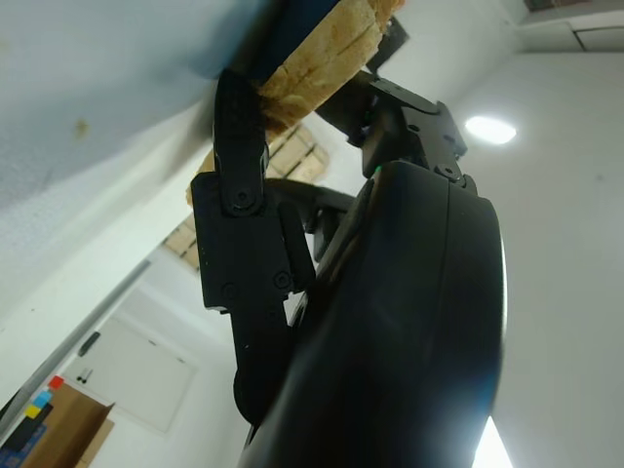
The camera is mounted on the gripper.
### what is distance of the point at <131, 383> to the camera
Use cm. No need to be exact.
247 cm

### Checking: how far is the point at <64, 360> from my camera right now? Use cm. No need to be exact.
91 cm

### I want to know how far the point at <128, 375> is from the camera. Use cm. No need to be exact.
249 cm

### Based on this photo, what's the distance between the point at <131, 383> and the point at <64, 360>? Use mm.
1926 mm

